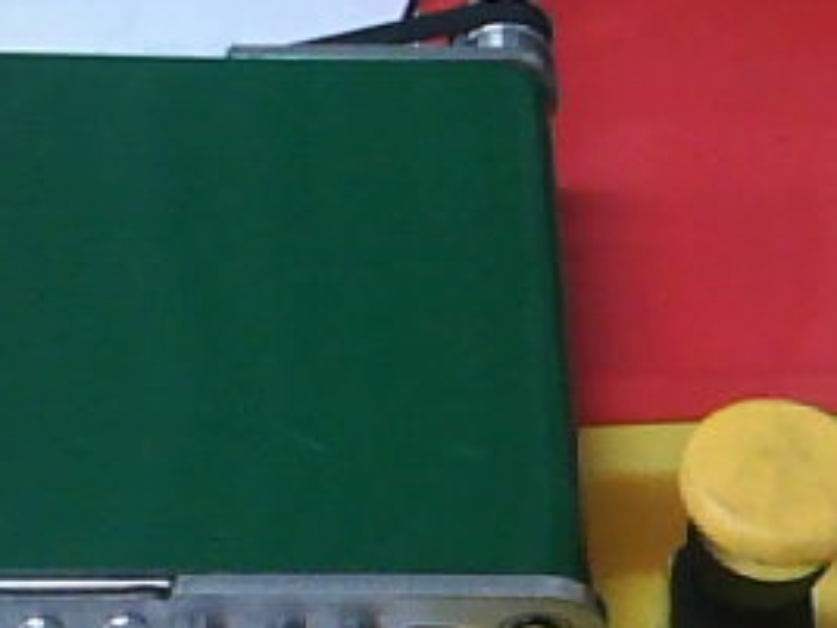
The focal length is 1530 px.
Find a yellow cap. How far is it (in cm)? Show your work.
Location: (779, 488)
Endpoints: (718, 412), (833, 556)
Apparent span = √((833 - 718)² + (556 - 412)²) = 184 px
Physical span ≈ 3.6 cm
Depth = focal length · physical span / apparent span = 1530 · 3.6 / 184 = 29.9 cm
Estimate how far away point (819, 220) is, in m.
0.439
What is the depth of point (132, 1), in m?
0.499
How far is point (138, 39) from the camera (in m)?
0.488
